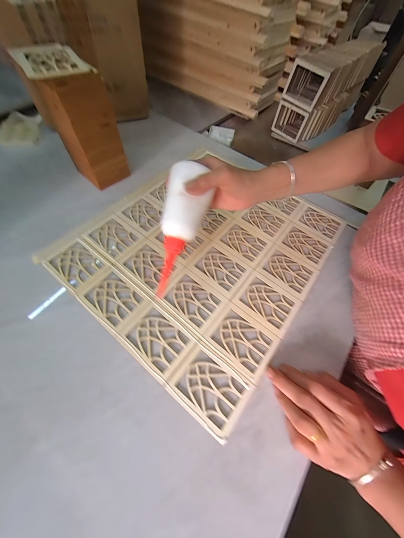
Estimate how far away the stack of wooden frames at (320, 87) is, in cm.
55.4
